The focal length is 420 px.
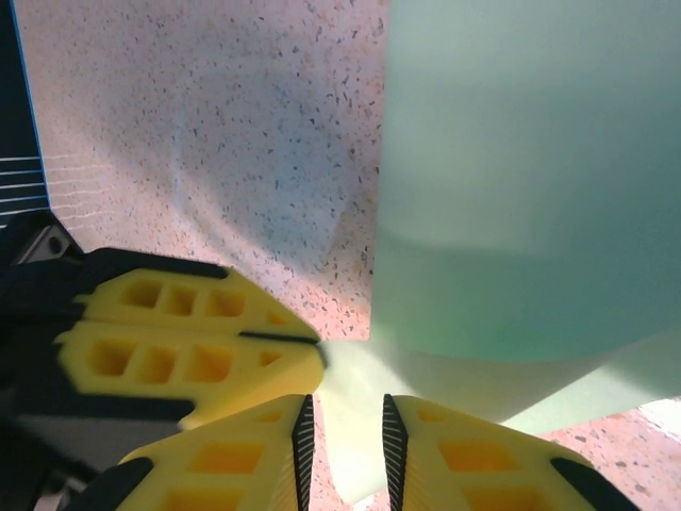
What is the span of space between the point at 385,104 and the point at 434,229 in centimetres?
4.2

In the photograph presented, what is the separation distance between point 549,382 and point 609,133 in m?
0.066

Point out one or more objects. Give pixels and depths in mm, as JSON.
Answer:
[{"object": "paper", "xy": [521, 160], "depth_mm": 106}]

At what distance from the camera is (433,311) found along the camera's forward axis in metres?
0.137

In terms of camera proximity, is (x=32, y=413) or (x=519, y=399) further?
(x=519, y=399)

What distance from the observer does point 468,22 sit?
4.23 inches

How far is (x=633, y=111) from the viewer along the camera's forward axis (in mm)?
88

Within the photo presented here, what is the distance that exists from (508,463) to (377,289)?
3.69 inches

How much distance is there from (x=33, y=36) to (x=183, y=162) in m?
0.315

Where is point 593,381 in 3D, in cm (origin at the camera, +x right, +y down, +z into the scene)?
(6.5, 3.1, 10.6)

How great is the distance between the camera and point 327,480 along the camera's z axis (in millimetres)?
209

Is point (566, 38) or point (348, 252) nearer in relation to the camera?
point (566, 38)

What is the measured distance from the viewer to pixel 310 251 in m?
0.176

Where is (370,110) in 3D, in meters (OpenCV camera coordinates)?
(0.009, -0.049, 0.136)

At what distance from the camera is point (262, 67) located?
0.558ft

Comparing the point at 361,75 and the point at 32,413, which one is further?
the point at 361,75

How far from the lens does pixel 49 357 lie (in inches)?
3.79

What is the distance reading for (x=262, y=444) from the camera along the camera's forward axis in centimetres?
6.8
